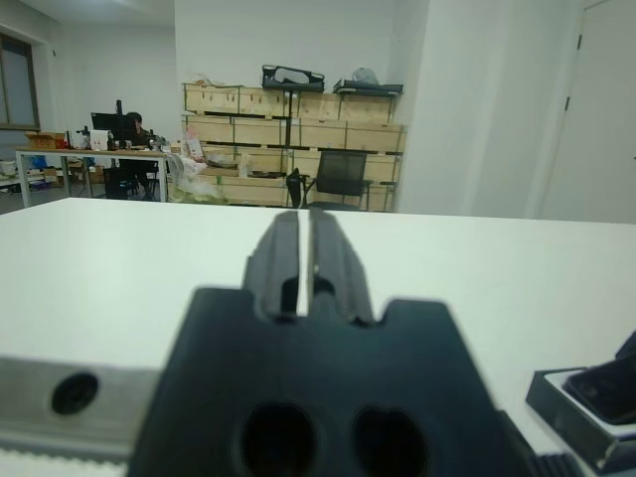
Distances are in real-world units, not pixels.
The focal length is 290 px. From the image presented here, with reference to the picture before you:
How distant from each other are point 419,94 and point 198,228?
2737mm

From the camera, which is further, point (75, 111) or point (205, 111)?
point (75, 111)

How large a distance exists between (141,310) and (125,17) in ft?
14.924

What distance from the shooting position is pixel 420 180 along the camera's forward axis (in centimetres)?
278.3

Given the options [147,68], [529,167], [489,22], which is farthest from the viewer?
[147,68]

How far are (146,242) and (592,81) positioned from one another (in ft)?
11.839

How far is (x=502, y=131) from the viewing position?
2699 mm

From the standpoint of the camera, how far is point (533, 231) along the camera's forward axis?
61.4cm

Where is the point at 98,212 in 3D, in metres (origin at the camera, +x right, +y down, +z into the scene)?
(-0.399, -0.056, 0.579)

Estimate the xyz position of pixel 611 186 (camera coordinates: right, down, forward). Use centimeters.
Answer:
(245.0, -42.5, 223.7)

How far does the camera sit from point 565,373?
0.503 feet

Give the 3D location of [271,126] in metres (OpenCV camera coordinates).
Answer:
(-0.274, -1.082, 2.791)

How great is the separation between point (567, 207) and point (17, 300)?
3568 mm

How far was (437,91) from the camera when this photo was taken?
2.591 meters

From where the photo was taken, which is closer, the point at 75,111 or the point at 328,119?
the point at 328,119

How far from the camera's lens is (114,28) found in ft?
11.244

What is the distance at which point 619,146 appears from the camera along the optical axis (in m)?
2.180

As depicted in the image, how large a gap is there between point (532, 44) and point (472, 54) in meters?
0.561

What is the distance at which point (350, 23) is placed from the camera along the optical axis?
2842 mm

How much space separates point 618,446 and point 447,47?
3165 millimetres

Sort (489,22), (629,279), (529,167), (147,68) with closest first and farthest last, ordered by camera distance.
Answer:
(629,279)
(489,22)
(529,167)
(147,68)

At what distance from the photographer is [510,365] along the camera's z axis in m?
0.198
